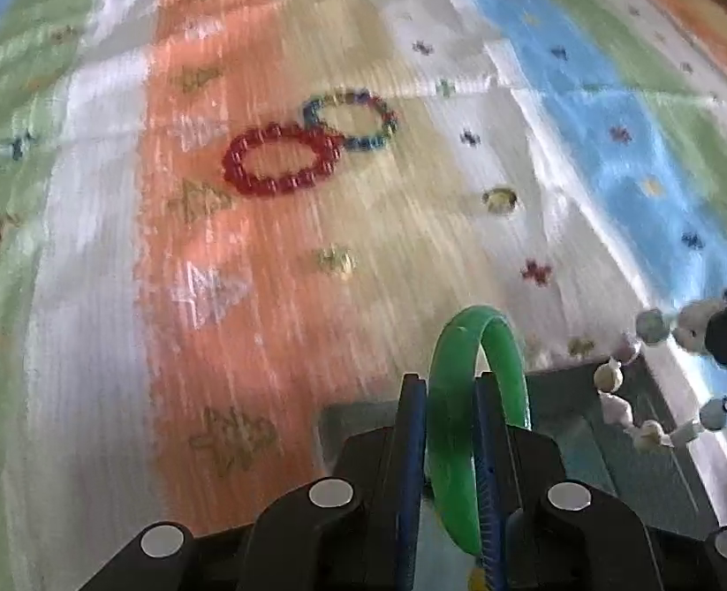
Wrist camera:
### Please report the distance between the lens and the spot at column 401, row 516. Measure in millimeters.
80 millimetres

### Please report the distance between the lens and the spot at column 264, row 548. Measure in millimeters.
71 millimetres

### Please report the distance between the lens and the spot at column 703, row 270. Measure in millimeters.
335 millimetres

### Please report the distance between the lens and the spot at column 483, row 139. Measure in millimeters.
381 millimetres

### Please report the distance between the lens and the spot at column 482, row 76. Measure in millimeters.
420 millimetres

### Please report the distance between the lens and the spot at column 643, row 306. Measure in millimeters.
305 millimetres

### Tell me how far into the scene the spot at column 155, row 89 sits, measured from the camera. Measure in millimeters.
382 millimetres

